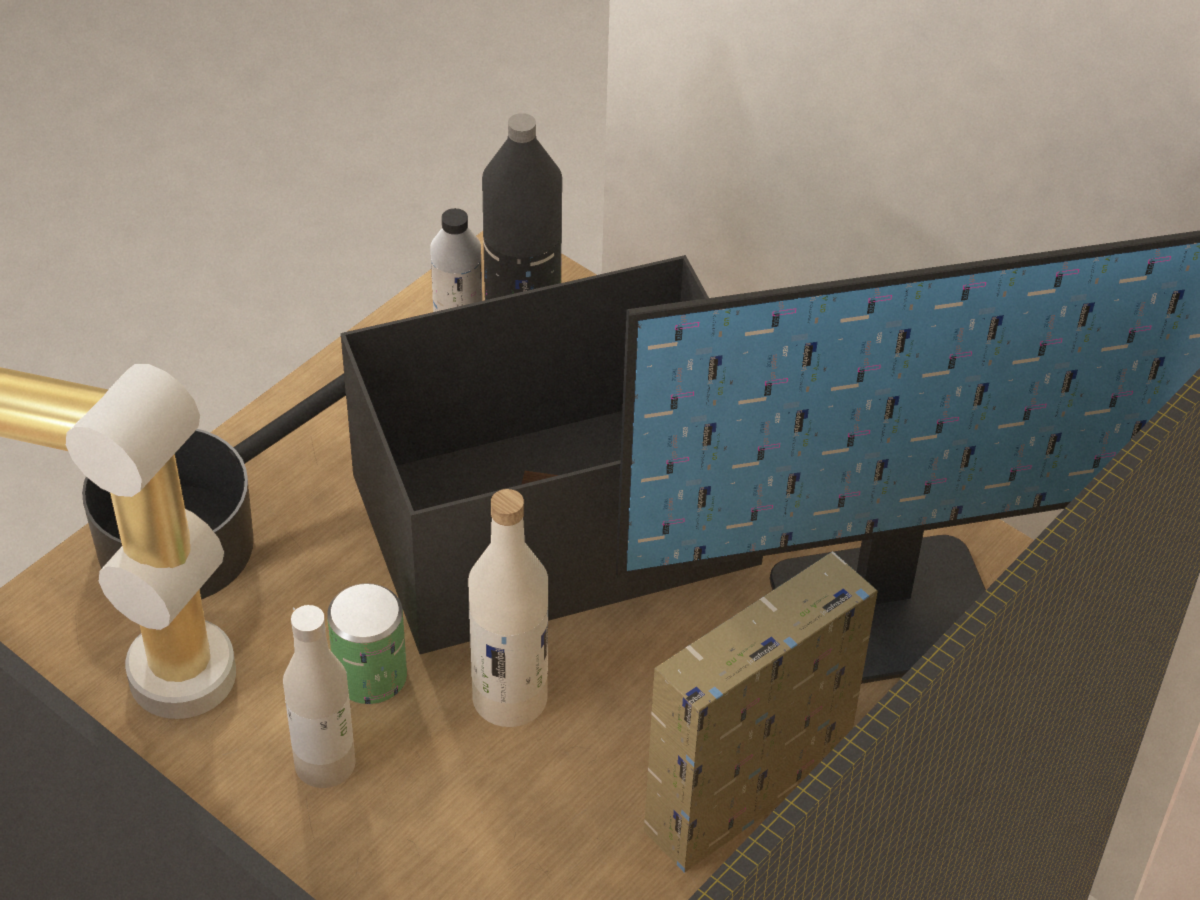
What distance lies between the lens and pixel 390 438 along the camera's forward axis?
8.088 ft

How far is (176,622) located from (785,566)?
64.5 cm

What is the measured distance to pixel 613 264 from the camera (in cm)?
305.2

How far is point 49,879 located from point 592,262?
1.789m

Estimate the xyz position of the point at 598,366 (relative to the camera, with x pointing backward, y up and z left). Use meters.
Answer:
(-2.496, 0.092, 0.002)

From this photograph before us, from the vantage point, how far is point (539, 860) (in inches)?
85.36

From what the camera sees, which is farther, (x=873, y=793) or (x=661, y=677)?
(x=661, y=677)

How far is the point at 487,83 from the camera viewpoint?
14.150 ft

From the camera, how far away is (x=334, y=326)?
3.864 metres

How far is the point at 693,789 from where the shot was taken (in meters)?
2.059

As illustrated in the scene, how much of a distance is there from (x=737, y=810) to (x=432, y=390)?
0.582 metres

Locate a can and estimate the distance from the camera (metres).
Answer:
(369,641), 2.207 metres

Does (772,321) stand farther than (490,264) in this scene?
No

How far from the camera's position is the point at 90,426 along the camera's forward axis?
1978 mm

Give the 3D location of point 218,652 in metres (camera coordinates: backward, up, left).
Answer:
(-2.283, -0.204, 0.384)

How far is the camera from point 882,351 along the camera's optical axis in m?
2.069

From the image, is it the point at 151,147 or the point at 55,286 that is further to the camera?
the point at 151,147

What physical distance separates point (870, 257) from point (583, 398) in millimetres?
417
